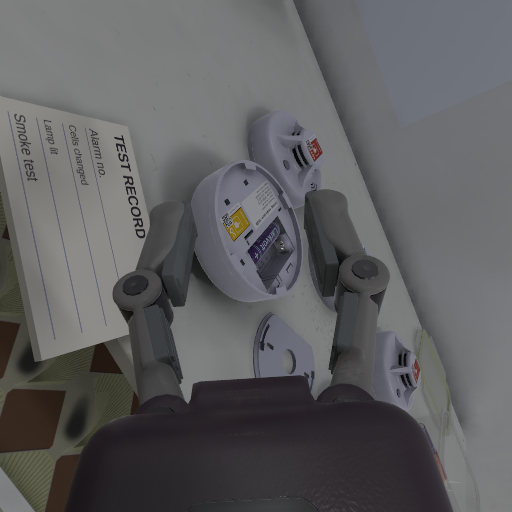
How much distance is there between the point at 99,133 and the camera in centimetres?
21.2

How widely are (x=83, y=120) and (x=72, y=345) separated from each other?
0.125 metres

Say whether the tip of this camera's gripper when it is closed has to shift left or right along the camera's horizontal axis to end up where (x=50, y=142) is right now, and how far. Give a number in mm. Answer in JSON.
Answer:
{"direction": "left", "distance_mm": 105}

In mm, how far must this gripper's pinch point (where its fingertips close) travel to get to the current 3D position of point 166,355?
53

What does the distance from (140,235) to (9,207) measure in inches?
2.70

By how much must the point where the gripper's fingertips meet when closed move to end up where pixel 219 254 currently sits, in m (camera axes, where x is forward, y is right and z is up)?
(0.102, -0.020, -0.007)

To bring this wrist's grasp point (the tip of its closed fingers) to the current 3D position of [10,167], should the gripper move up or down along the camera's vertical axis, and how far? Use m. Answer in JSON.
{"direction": "up", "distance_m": 0.033}

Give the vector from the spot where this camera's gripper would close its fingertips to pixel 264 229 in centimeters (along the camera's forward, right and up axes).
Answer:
(14.6, 0.8, 1.1)

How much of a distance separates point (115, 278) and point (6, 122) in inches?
3.57

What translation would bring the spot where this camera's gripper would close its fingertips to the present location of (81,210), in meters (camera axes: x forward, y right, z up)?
(0.072, -0.091, 0.016)

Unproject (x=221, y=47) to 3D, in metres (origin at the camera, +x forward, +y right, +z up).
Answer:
(0.360, -0.034, 0.208)

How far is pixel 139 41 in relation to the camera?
0.884ft

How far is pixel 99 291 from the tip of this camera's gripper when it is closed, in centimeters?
10.9

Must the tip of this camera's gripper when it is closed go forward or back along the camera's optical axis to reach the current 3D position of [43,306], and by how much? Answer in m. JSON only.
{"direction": "forward", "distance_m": 0.046}

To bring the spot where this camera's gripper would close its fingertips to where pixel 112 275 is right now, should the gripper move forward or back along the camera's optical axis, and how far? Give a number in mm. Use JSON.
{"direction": "forward", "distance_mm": 77}

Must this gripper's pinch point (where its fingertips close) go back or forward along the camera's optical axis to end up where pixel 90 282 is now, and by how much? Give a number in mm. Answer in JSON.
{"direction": "forward", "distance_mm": 66}

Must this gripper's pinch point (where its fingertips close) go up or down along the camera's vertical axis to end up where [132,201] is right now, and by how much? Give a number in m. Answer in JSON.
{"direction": "up", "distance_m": 0.025}

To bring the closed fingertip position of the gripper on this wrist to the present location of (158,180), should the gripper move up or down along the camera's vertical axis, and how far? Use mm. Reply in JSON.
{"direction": "up", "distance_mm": 44}

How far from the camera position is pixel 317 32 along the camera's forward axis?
0.581 metres

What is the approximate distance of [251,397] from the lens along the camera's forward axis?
63 millimetres
